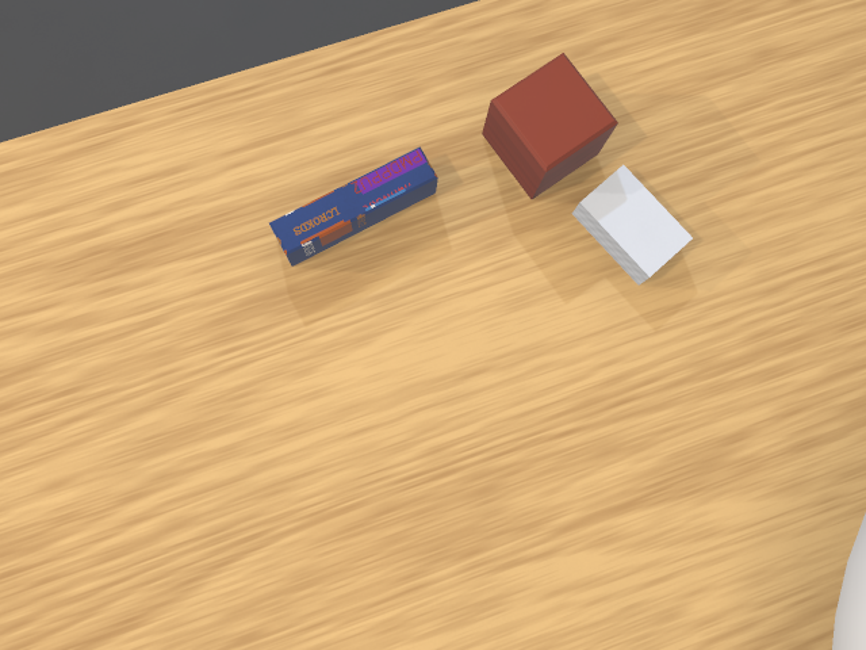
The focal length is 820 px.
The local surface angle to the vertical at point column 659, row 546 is 90 degrees.
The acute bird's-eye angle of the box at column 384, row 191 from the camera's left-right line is 29 degrees.
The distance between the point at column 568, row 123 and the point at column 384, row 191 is 6 centimetres.
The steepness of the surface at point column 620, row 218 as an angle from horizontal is 0 degrees.
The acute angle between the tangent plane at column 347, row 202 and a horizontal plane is 0 degrees.
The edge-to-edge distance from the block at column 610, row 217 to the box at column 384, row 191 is 5 centimetres.
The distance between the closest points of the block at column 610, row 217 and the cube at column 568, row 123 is 1 centimetre.
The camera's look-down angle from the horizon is 80 degrees.
